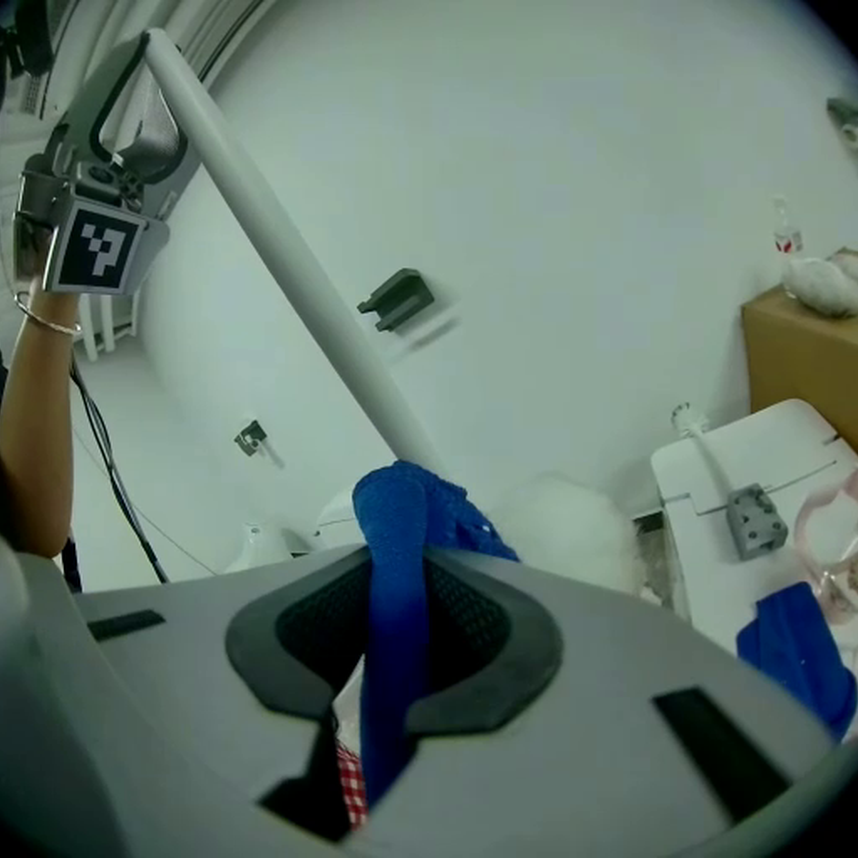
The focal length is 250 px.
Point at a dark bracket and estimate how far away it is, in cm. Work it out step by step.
Location: (403, 295)
Edges: (377, 313), (423, 281)
Span in pixels = √((423 - 377)² + (313 - 281)²) = 56 px
Real span ≈ 14.9 cm
Distance from the camera = focal length × real span / span in pixels = 250 × 14.9 / 56 = 66.5 cm
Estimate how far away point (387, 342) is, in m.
0.762
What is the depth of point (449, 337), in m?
0.678
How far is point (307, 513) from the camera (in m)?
1.505
